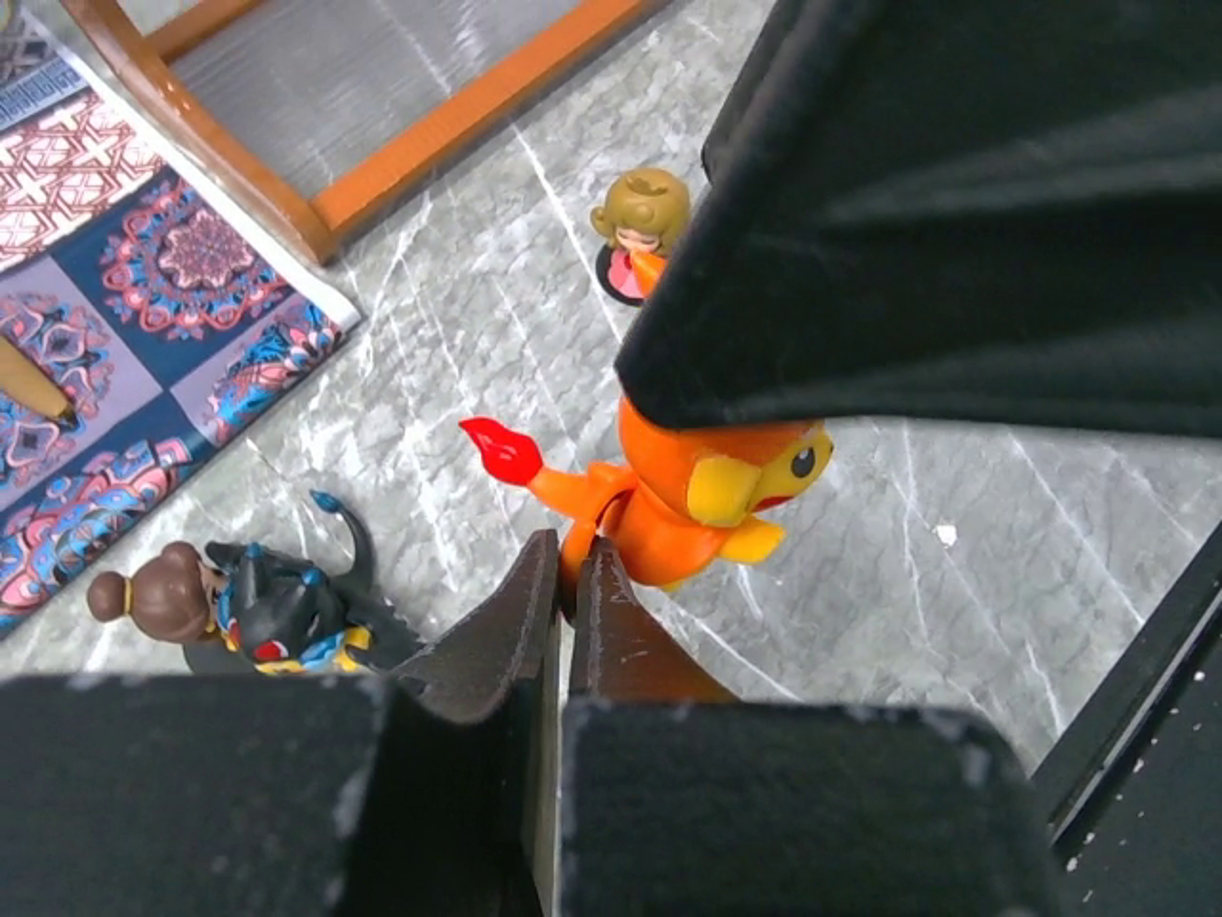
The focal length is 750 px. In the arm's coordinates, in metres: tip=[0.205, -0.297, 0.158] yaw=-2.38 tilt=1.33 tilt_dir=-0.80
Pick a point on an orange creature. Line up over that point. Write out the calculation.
Orange creature: at (676, 511)
Spot straight below the gripper: (609, 678)
Offset right in the picture ≈ 0.018 m
Offset up in the picture ≈ 0.002 m
Picture right, in the arm's axes = (cos(yaw), sin(yaw)) = (cos(-2.38), sin(-2.38)) = (-0.724, -0.690)
Picture up, in the arm's axes = (-sin(yaw), cos(yaw)) = (0.690, -0.724)
Move = offset right × picture right + offset up × picture up = 0.018 × (-0.724, -0.690) + 0.002 × (0.690, -0.724) = (-0.012, -0.014) m
Target = tip + move = (0.205, -0.297) + (-0.012, -0.014) = (0.193, -0.311) m
Length of the move = √((-0.012)² + (-0.014)²) = 0.018 m
Lined up to begin with (within 0.02 m)? 0.018 < 0.02, so yes
